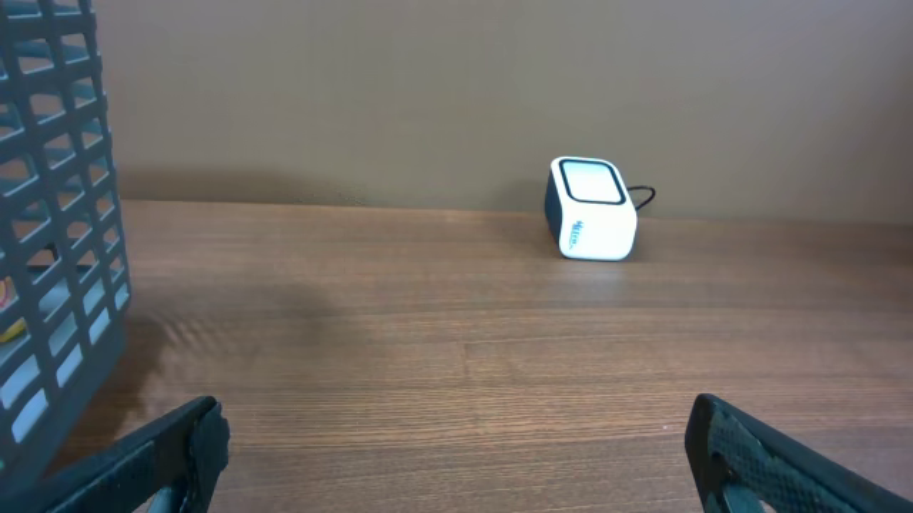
What advance is still needed to bring the fingertips level with the basket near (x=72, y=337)? Reply in plain English.
Answer:
Along where the gripper points, the separation between its tips and the basket is 14.2 centimetres.
Lateral offset, tool tip to the basket? Reply in plain English.
Answer:
The side-to-side move that centers the gripper on the basket is 21.8 centimetres left.
